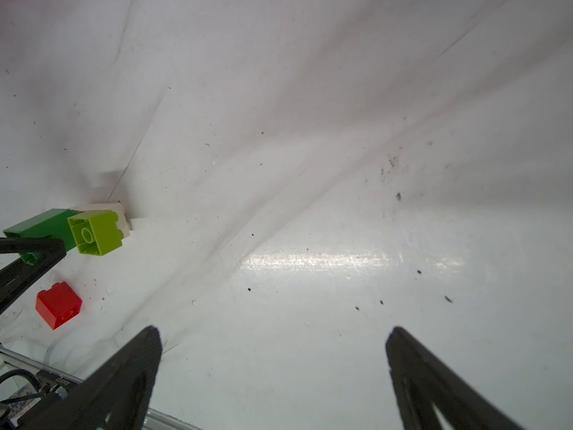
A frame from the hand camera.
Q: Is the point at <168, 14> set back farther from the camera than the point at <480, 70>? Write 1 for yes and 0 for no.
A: 1
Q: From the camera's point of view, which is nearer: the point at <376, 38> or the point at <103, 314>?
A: The point at <376, 38>
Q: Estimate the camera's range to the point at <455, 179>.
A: 13 cm
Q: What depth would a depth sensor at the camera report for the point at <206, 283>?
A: 22 cm
